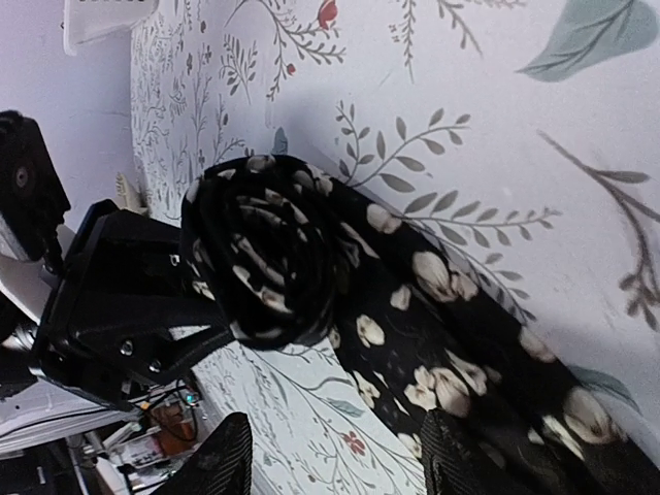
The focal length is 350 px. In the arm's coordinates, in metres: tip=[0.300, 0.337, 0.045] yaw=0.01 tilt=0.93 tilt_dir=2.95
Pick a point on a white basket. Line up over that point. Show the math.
White basket: pixel (90, 20)
Spot straight below the gripper: (392, 393)
Error right in the image ≈ -0.330 m
Error up in the image ≈ 0.236 m
Image right, in the arm's axes = (cos(yaw), sin(yaw)) = (cos(0.01), sin(0.01)) = (1.000, 0.010)
Image up, in the arm's axes = (-sin(yaw), cos(yaw)) = (-0.010, 1.000)
Move = error right × image right + error up × image up = -0.330 × (1.000, 0.010) + 0.236 × (-0.010, 1.000) = (-0.332, 0.233) m
New position = tip + move = (0.300, 0.337) + (-0.332, 0.233) = (-0.032, 0.570) m
Length of the move = √((-0.332)² + 0.233²) = 0.406 m
Lined up before moving (within 0.02 m)? 0.406 ≥ 0.02, so no
